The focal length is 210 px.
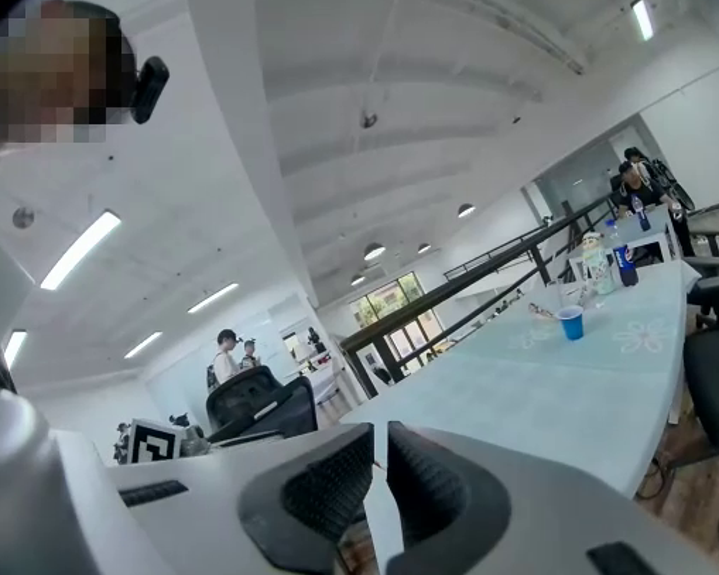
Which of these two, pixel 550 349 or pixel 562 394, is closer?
pixel 562 394

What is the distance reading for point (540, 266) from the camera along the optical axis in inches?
53.51

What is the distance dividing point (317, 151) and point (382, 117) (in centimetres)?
118.0

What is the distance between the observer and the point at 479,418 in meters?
0.40

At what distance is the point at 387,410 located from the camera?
0.69 meters

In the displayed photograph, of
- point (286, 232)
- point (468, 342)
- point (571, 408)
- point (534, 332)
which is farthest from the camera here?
point (286, 232)

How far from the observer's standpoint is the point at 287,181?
3.60 m

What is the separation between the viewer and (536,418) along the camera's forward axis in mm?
292

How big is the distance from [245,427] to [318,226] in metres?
5.06

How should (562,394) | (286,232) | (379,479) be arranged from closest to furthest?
(562,394)
(379,479)
(286,232)

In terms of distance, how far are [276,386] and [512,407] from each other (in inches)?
34.09

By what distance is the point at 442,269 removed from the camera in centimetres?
726.2

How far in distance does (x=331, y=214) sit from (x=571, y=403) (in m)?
5.25

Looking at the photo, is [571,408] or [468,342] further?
[468,342]

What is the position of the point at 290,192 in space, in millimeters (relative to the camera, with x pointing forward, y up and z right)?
(3883, 1796, -1311)

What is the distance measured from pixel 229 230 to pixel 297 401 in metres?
4.07

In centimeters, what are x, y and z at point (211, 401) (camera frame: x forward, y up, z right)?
(64.6, -40.4, -56.4)

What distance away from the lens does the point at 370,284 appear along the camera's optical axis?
722.4 centimetres

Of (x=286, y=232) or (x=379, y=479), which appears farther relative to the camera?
(x=286, y=232)

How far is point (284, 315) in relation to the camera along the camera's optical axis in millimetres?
5807

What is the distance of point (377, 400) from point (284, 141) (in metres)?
3.51

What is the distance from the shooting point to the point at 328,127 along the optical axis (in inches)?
114.85

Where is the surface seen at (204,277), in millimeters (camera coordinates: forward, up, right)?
(4566, 318, -3684)
